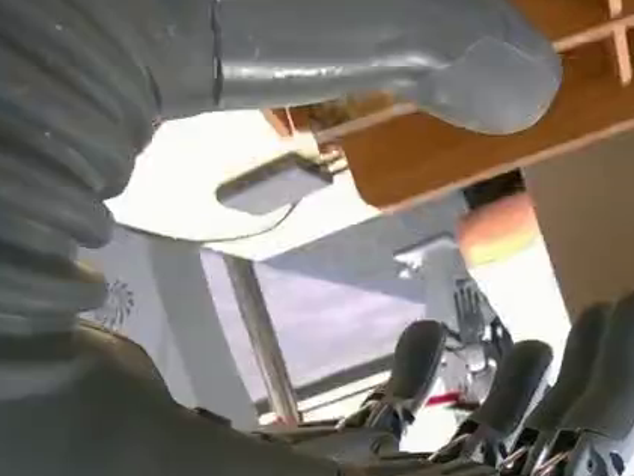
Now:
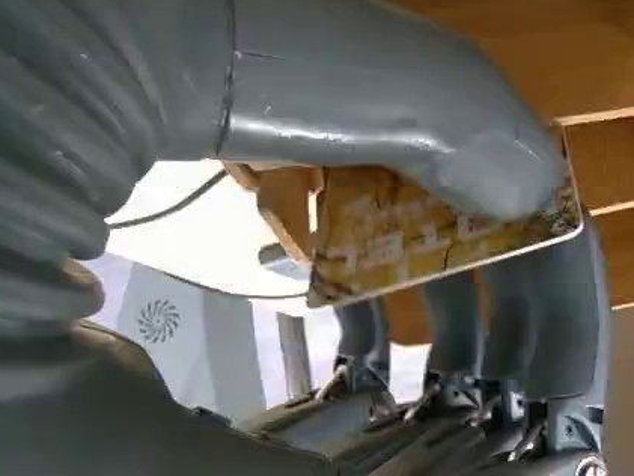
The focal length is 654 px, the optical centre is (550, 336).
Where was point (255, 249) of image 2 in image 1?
[214, 188]
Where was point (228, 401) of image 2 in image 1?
[200, 372]
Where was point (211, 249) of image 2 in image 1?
[167, 199]
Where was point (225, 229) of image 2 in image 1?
[178, 176]
